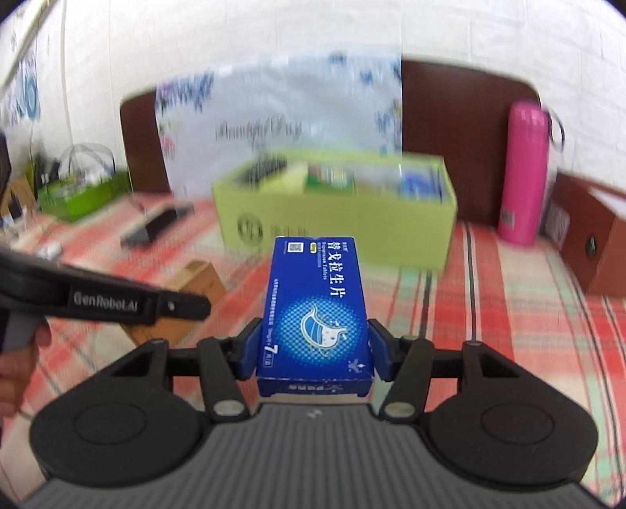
Seen from the camera, which is farther off, point column 148, row 183 or point column 185, row 356?
Point column 148, row 183.
Quick one: how much further out is point column 336, row 376 than point column 180, row 480 (centimetres)?
8.0 centimetres.
How far is point column 249, row 229 from me, looking through this camera (centimetres)?
35.2 centimetres.
i need the depth for point column 380, row 281
Answer in centimetres.
31.1 centimetres.
If you stretched a string from point column 185, row 356 straight to point column 249, row 229, how long would it be (centimetres)?
27.8 centimetres.
Looking at this photo, what's the depth of point column 493, row 249 (centimetres)?
33.6 centimetres.
